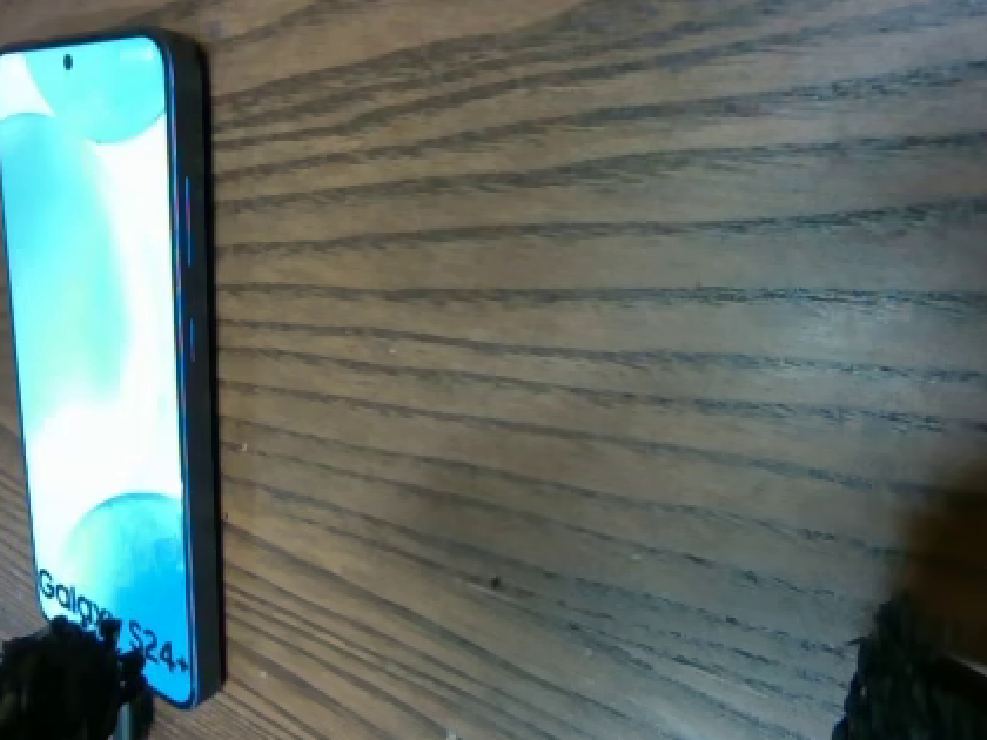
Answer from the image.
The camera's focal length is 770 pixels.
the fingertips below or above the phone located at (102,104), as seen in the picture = below
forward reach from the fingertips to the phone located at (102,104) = 10.3 centimetres
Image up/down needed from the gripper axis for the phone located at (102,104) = up
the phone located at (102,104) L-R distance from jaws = 8.5 centimetres left
